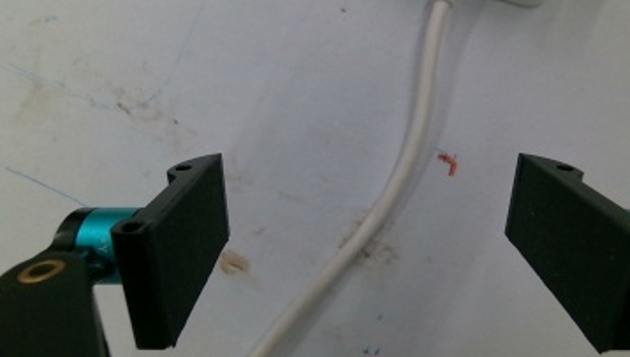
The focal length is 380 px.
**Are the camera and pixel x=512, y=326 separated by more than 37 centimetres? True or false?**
false

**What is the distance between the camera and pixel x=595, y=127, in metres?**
about 0.160 metres

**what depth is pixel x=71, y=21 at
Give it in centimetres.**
about 22.8 centimetres

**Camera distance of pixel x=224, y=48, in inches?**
about 8.0 inches

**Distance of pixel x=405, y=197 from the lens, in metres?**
about 0.175 metres

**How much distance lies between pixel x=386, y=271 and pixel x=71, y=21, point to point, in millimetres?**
about 227 millimetres

